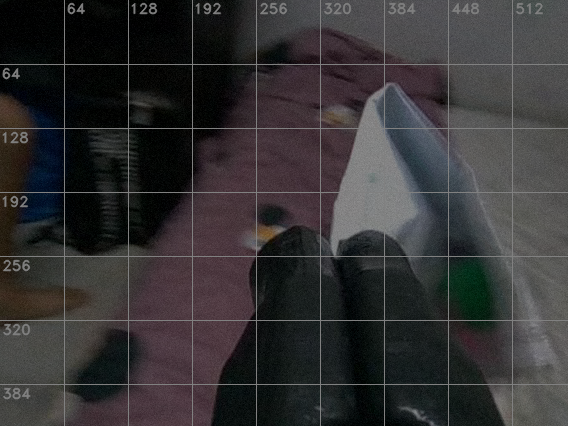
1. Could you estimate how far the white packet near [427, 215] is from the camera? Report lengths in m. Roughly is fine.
About 0.13 m.
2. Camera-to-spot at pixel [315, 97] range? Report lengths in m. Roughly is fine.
About 1.10 m.
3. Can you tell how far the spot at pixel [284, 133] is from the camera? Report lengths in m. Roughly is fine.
About 0.96 m.
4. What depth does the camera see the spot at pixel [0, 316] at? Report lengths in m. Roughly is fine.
About 1.00 m.
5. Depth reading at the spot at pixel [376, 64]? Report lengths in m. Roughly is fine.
About 1.22 m.
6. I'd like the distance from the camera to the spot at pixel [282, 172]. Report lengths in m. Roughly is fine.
About 0.86 m.
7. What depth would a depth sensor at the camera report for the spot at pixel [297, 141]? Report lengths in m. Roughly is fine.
About 0.94 m.
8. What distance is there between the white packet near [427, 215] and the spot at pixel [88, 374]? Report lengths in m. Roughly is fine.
About 0.46 m.
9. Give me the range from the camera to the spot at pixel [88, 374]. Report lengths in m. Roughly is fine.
About 0.50 m.
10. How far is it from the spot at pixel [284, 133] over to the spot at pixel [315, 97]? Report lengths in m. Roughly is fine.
About 0.18 m.
